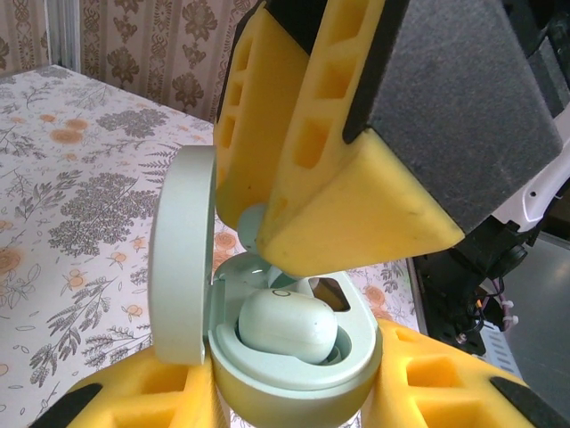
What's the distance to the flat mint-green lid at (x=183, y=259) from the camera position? 0.058 m
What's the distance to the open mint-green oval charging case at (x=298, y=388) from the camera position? 0.061 m
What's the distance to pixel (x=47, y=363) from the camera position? 0.264 m
